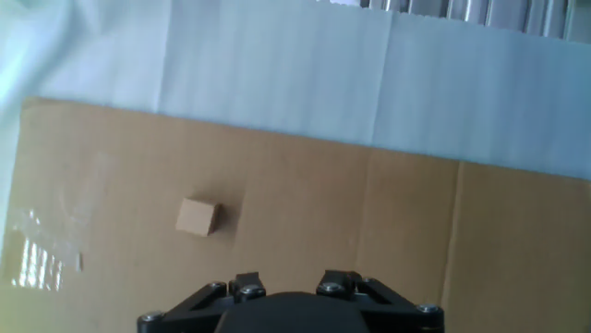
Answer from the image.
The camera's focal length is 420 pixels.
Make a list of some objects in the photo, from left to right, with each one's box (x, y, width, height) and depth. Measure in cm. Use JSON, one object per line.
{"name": "white cloth sheet", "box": [0, 0, 591, 230], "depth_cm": 41.4}
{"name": "small brown cube", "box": [176, 199, 44, 38], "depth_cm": 38.0}

